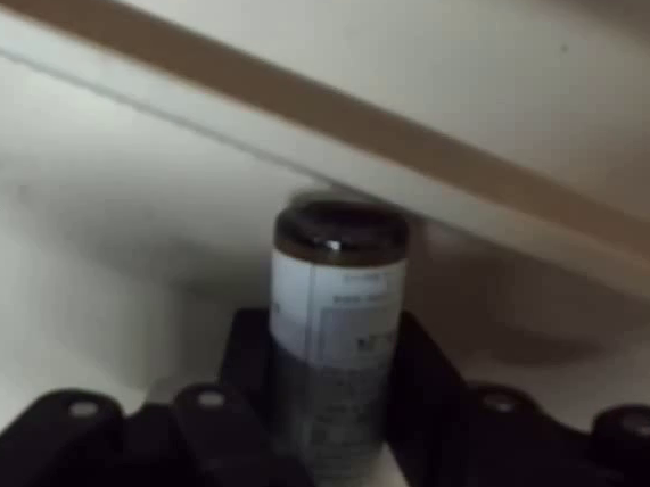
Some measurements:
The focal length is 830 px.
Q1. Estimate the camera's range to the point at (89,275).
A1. Depth: 15.8 centimeters.

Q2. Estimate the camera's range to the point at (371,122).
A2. Depth: 16.0 centimeters.

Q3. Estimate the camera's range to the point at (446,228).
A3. Depth: 17.1 centimeters.

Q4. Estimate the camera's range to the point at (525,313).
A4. Depth: 18.1 centimeters.

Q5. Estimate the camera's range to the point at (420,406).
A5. Depth: 13.6 centimeters.

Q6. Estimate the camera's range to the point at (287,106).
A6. Depth: 15.4 centimeters.

